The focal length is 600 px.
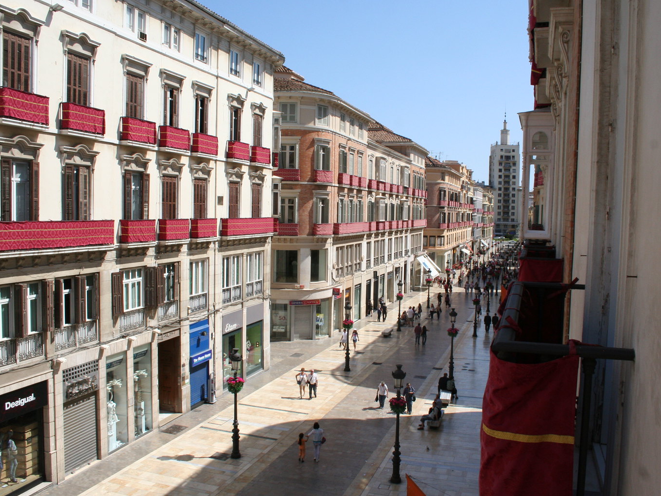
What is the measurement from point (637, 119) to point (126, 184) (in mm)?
19897

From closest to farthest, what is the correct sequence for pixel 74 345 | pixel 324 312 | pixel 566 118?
pixel 566 118
pixel 74 345
pixel 324 312

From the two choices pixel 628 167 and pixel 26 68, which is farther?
pixel 26 68

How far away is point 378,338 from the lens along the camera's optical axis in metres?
41.7

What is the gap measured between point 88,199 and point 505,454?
1843cm

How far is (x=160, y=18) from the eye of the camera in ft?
75.0

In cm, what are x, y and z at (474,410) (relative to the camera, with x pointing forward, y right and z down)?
(2653, 637, 722)

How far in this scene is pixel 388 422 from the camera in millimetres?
24778

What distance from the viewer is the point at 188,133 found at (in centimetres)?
2424

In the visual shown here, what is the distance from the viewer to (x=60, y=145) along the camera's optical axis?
1814 centimetres

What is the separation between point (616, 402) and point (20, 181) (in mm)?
17052

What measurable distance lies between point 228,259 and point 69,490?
42.6ft

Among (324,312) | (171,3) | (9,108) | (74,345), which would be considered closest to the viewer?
(9,108)

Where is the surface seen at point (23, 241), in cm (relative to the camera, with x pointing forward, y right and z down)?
(1633, -840, -18)

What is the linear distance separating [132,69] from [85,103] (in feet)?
9.45

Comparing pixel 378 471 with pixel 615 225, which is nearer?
pixel 615 225

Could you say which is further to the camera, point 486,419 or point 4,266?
point 4,266

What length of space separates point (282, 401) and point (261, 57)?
1719 centimetres

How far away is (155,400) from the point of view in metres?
22.7

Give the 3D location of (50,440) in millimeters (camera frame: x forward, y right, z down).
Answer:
(17702, -8318, 5696)

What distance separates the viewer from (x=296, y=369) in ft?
106

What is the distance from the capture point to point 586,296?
5.44 m

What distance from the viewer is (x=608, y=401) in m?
4.18
